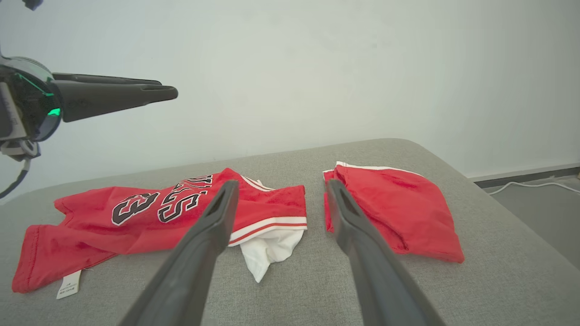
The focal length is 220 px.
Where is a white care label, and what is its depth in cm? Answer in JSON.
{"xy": [69, 288], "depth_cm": 26.3}
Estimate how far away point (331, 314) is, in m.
0.223
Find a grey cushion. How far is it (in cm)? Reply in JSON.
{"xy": [512, 286], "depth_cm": 22.5}
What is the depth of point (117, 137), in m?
0.641
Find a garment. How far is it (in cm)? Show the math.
Pixel: (399, 198)
Edge pixels: (363, 166), (458, 262)
Apparent size = sqrt((458 - 363)^2 + (262 - 166)^2) = 135 px
Actual size: about 17.9 cm
Distance from the camera = focal length * actual size / apparent size = 220 * 17.9 / 135 = 29.2 cm
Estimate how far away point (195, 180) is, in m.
0.365
